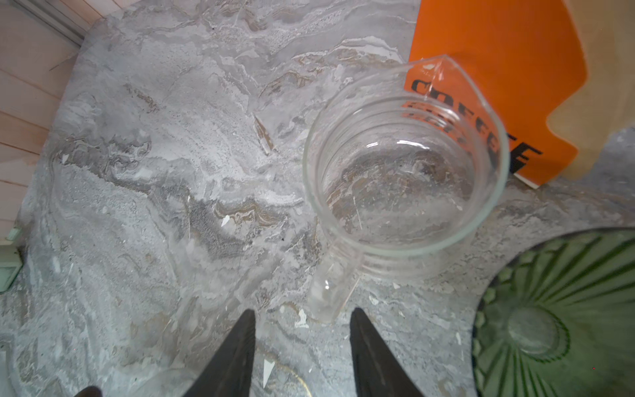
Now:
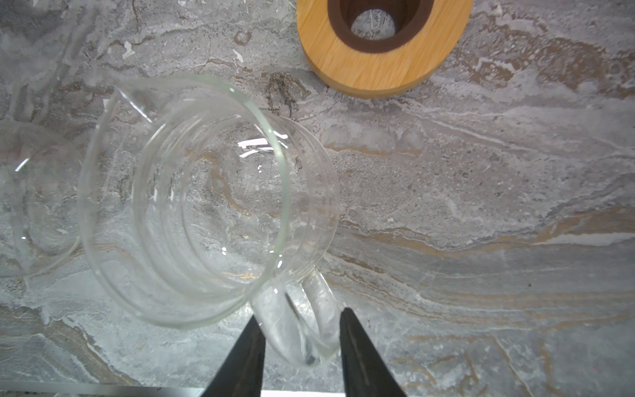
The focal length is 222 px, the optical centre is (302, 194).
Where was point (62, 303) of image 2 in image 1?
out of view
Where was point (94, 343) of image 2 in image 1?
out of view
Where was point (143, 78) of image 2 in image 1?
[313, 364]
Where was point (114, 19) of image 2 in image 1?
[294, 277]
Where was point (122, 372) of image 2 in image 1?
out of view
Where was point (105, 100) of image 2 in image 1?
[266, 362]
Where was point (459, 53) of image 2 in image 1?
out of view
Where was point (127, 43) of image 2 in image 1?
[303, 311]
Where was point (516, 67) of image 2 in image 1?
out of view
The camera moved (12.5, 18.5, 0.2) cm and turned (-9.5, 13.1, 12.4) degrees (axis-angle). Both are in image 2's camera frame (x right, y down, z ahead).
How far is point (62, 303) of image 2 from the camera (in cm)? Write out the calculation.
Match in image 1: out of view, so can't triangulate
Estimated depth ≈ 19.6 cm
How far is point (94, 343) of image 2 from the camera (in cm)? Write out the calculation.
Match in image 1: out of view, so can't triangulate
Estimated depth ≈ 19.0 cm
